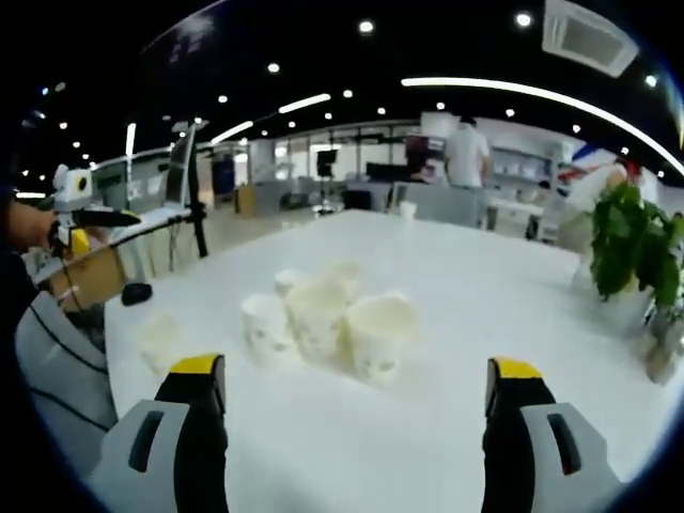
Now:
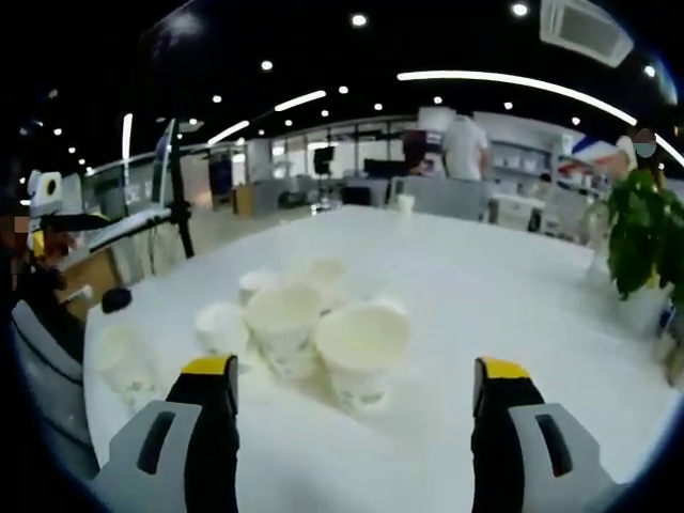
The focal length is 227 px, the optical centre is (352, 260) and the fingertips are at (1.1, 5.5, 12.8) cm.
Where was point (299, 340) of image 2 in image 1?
[331, 322]
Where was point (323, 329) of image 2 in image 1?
[350, 313]
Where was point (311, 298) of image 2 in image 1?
[338, 292]
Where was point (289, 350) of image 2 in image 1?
[321, 330]
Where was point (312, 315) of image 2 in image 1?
[340, 304]
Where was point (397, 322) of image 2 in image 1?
[408, 309]
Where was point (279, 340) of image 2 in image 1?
[313, 323]
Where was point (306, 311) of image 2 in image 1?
[334, 301]
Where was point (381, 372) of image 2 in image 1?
[396, 346]
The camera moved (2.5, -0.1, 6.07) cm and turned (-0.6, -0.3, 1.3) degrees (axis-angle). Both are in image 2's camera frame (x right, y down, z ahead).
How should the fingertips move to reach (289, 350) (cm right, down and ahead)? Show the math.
Match in image 1: (321, 330)
Lens distortion: too large to triangulate
Depth ≈ 18.3 cm
Right of the camera ≈ -5.6 cm
Down from the camera ≈ 7.9 cm
Offset = (right, down, depth) − fingertips = (-5.6, 7.9, 18.3) − (1.1, 5.5, 12.8) = (-6.7, 2.4, 5.5) cm
Would the fingertips close on that exact spot? no
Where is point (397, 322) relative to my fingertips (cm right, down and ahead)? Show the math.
Match in image 1: (408, 309)
Lens distortion: too large to triangulate
Depth ≈ 17.5 cm
Right of the camera ≈ 3.5 cm
Down from the camera ≈ 5.0 cm
Offset = (right, down, depth) − fingertips = (3.5, 5.0, 17.5) − (1.1, 5.5, 12.8) = (2.4, -0.5, 4.7) cm
Would the fingertips close on that exact spot? no
